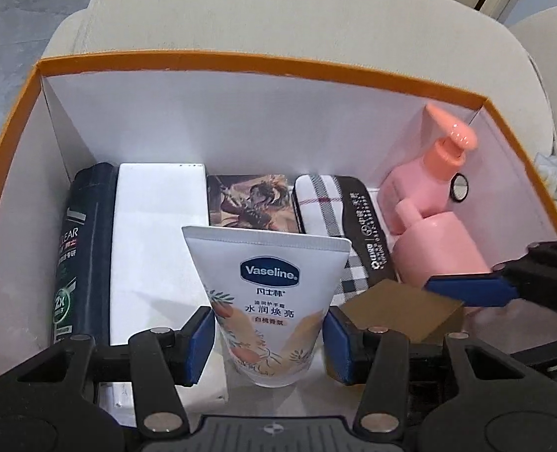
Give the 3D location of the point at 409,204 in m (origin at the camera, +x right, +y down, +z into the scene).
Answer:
(0.090, -0.015, 0.241)

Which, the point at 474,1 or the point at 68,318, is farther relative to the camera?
the point at 474,1

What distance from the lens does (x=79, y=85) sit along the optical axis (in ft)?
0.56

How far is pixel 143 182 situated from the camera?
22.6 cm

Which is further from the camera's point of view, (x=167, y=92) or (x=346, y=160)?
(x=346, y=160)

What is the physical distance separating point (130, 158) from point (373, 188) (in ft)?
0.61

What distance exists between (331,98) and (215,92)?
6.8cm

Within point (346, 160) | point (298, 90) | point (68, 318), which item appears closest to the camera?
point (68, 318)

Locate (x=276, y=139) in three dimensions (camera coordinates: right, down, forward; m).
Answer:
(-0.001, -0.056, 0.234)

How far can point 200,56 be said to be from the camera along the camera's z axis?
6.81 inches

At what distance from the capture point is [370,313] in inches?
7.29

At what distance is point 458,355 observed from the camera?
0.257 feet

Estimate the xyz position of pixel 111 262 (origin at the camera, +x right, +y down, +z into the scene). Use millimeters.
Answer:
(-95, 21, 195)

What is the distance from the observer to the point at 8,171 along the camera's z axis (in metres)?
0.13

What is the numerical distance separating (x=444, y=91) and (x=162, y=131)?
7.15 inches

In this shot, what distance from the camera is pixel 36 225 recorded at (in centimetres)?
16.8

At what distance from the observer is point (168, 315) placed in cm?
18.8

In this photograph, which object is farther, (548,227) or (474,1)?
(474,1)

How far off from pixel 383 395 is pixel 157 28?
320 mm

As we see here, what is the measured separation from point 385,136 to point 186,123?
0.437 ft

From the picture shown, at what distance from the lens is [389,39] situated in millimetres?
332

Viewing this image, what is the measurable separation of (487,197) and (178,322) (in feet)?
0.71

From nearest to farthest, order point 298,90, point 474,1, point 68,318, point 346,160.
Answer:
1. point 68,318
2. point 298,90
3. point 346,160
4. point 474,1
